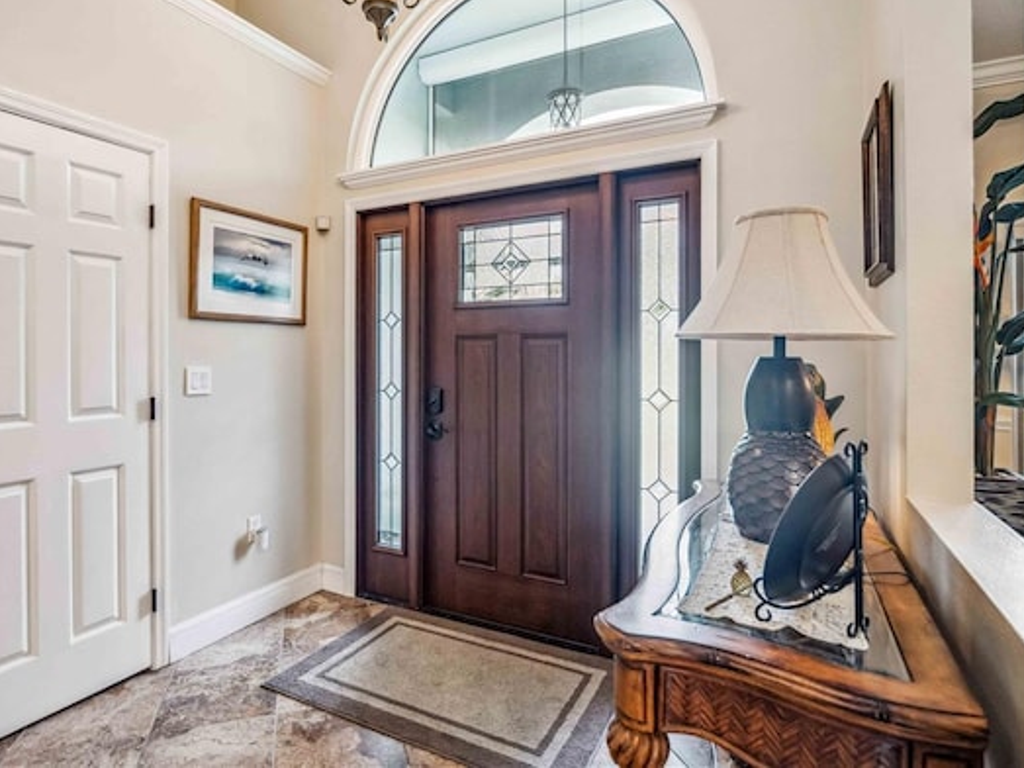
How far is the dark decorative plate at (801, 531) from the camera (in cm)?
98.3
